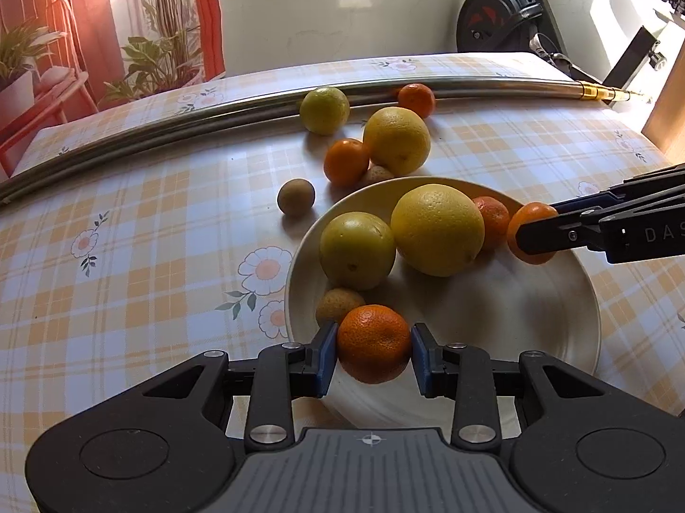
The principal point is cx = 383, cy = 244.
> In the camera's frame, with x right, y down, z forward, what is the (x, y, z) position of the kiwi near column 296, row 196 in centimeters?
(-5.6, -3.7, 25.3)
